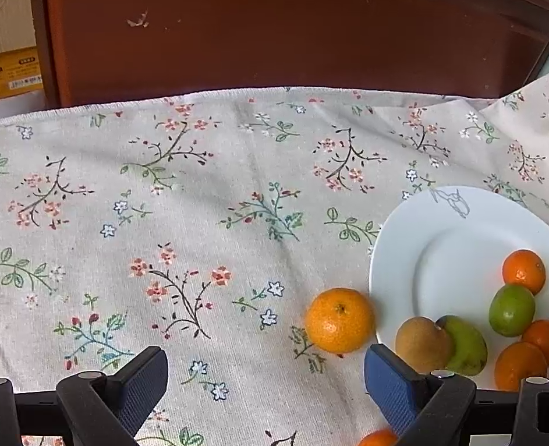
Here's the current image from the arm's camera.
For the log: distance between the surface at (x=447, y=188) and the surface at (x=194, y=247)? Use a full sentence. Measured in 3D, the distance from the surface at (x=447, y=188) to the surface at (x=194, y=247) is 18.0 cm.
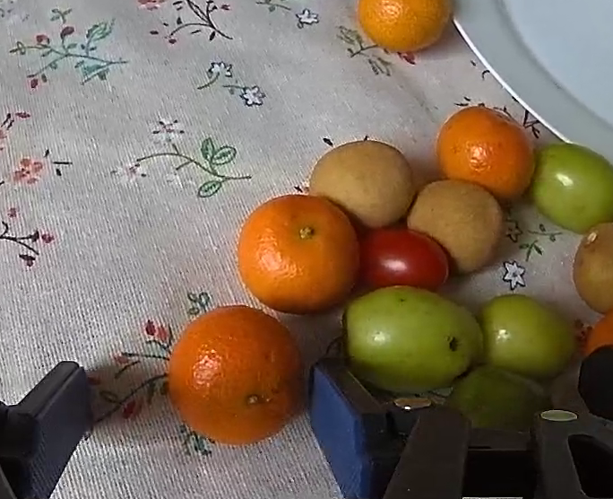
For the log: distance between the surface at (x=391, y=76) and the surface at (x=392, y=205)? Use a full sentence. Measured in 3D, the distance from the surface at (x=391, y=76) to the surface at (x=392, y=205) is 7.3 cm.
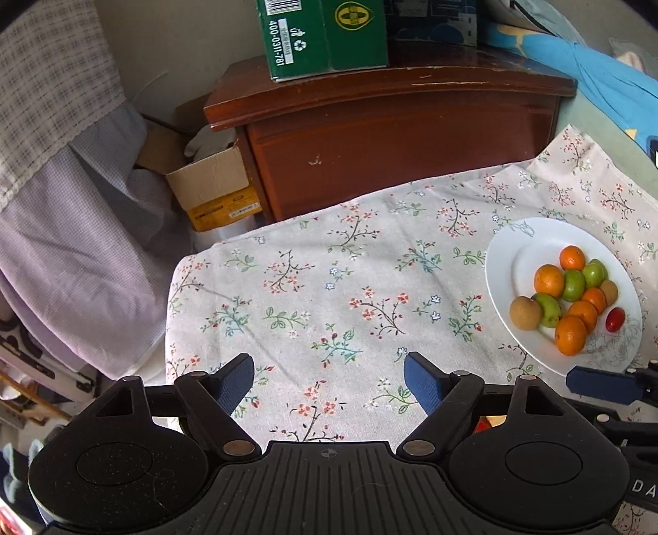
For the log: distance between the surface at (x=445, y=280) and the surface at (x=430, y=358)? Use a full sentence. Measured in 3D, the distance from the surface at (x=445, y=280) to the surface at (x=430, y=358) is 8.5 cm.
